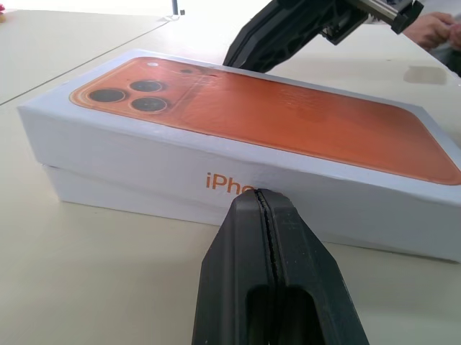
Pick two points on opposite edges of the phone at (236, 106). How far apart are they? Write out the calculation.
Physical size ≈ 15.6 cm
Opposite edges: (99, 77), (443, 150)
Apparent size = √((443 - 99)² + (150 - 77)²) = 352 px
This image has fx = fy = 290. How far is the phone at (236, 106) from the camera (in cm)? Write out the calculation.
Distance from the camera = focal length × physical size / apparent size = 290 × 15.6 / 352 = 12.9 cm
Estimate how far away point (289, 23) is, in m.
0.159
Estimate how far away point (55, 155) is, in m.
0.110
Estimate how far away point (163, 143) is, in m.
0.093
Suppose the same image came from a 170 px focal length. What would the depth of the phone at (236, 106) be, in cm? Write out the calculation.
Distance from the camera = focal length × physical size / apparent size = 170 × 15.6 / 352 = 7.5 cm
